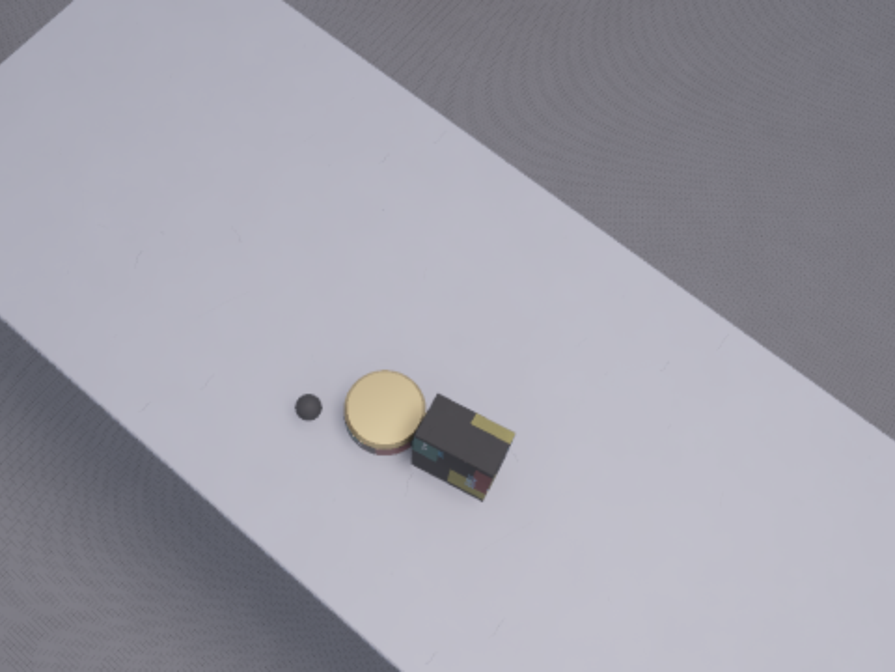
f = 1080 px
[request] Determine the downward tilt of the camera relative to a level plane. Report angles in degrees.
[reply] 69
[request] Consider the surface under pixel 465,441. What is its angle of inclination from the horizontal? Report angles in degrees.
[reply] 0
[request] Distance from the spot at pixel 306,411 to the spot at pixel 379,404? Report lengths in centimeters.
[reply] 8
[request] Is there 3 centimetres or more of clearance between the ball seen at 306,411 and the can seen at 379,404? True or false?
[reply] false
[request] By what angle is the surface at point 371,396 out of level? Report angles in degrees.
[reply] 0
